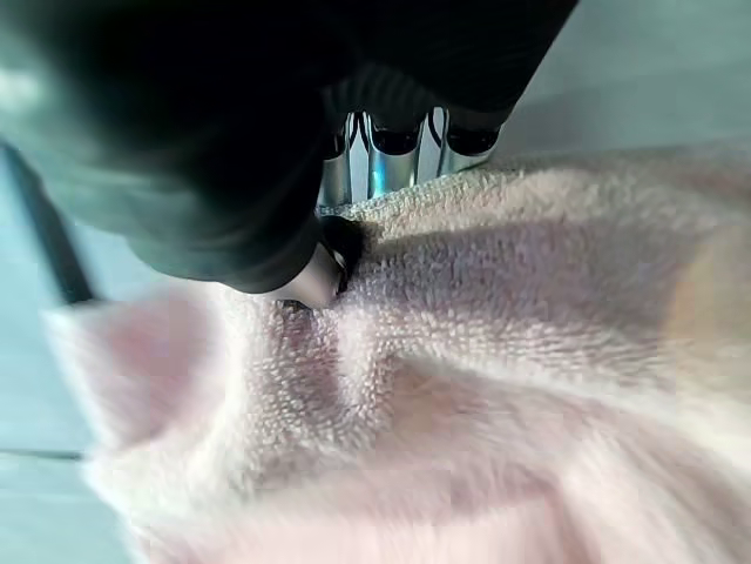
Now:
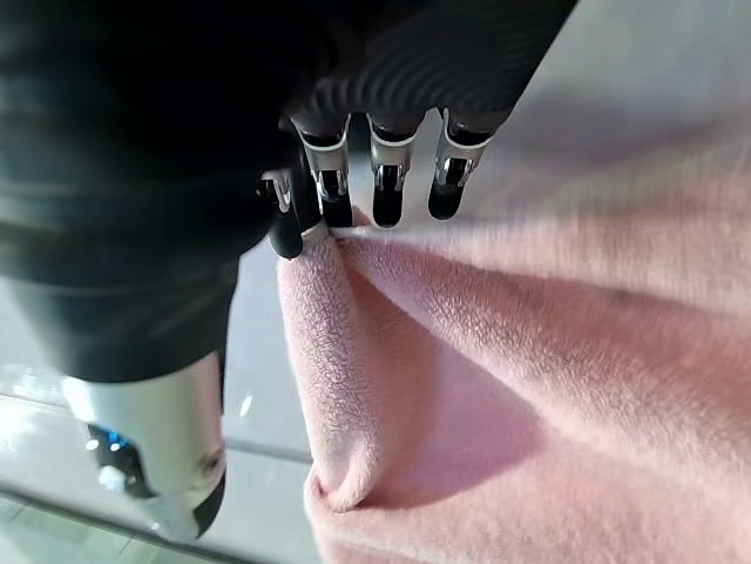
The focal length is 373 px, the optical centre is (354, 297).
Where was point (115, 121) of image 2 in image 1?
on the gripper
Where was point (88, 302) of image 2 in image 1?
on the gripper
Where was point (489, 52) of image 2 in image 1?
on the gripper
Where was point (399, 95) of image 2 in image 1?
on the gripper
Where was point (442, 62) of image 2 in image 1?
on the gripper
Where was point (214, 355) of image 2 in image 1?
on the gripper
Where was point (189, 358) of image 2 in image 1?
on the gripper
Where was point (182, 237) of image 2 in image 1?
on the gripper
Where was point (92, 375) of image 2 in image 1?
on the gripper
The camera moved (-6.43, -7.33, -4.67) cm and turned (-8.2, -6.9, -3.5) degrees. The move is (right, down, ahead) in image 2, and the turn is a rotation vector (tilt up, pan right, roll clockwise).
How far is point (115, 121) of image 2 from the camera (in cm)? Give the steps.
Same point in image 1: it moves with the camera, so can't triangulate
Depth ≈ 5.0 cm
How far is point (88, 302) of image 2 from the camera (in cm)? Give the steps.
Same point in image 1: it moves with the camera, so can't triangulate
Depth ≈ 5.8 cm
